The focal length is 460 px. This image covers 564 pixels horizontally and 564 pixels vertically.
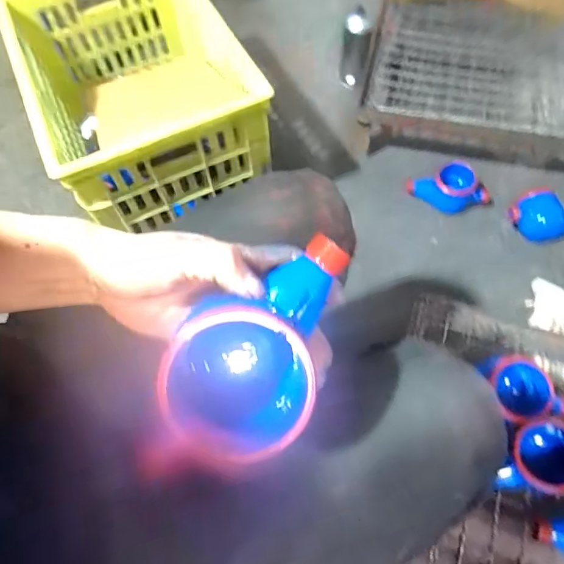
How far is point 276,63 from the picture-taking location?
1115 mm

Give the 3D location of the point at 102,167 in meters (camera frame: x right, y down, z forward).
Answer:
(-0.262, -0.166, 0.664)

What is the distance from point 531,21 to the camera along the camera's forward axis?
0.982m

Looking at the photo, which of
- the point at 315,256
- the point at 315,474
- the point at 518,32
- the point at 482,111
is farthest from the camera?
the point at 518,32

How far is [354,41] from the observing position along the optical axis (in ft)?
3.294

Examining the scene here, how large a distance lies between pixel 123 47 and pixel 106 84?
8.9 centimetres

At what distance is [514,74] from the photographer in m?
0.915

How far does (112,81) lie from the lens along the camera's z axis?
103.0 cm

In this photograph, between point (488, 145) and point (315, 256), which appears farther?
point (488, 145)

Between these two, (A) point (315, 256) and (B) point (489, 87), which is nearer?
(A) point (315, 256)

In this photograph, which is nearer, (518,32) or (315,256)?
(315,256)

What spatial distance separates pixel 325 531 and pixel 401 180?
2.440 ft

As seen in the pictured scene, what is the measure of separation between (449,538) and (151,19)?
1089 millimetres

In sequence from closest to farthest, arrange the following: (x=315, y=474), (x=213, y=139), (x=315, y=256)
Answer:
(x=315, y=256) → (x=315, y=474) → (x=213, y=139)

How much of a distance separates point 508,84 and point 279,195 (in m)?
0.763

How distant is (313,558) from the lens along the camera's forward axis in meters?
0.296

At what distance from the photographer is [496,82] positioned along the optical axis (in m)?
0.906

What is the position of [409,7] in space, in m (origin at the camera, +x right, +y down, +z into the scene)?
(0.284, -0.611, 1.015)

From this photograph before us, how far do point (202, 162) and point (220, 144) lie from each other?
4.1 cm

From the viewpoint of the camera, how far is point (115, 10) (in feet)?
3.084

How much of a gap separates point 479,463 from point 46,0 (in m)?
1.063

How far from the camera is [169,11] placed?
96.4 centimetres

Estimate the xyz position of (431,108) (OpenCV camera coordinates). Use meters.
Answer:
(0.293, -0.339, 0.894)
